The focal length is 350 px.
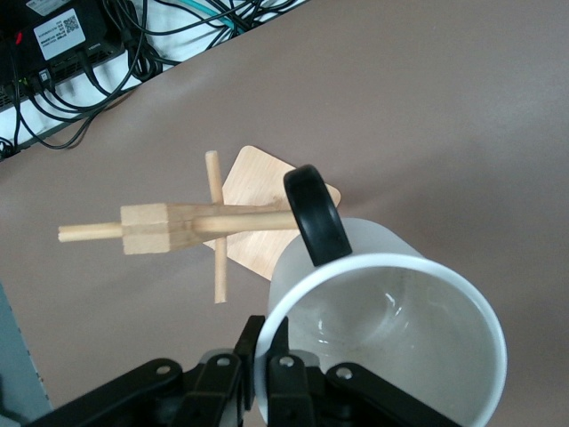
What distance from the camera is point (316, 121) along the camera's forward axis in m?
0.497

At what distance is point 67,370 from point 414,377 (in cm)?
59.7

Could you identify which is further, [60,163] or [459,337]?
[60,163]

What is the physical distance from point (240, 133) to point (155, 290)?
0.903ft

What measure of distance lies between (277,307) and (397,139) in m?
0.414

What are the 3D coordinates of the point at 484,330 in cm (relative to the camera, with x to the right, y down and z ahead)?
(7.7, 4.4, 13.3)

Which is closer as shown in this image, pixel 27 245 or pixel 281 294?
pixel 281 294

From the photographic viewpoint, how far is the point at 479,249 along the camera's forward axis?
471 millimetres

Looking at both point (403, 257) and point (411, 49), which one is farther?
point (411, 49)

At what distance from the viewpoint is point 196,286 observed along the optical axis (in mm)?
526

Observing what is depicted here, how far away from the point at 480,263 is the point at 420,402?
1.437 feet

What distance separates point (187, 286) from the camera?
52.8 centimetres

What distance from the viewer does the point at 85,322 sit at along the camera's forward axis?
552mm

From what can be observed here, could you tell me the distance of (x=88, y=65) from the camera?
1.805ft

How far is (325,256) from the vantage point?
4.77 inches

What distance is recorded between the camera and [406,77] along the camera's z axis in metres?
0.479

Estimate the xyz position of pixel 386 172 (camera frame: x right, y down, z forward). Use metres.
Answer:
(0.139, -0.064, 0.485)

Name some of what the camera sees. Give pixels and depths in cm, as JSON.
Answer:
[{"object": "black handle", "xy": [315, 213], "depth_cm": 12.1}, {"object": "rack peg", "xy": [240, 221], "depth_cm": 19.7}, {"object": "black box", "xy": [62, 36], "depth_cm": 55.0}]
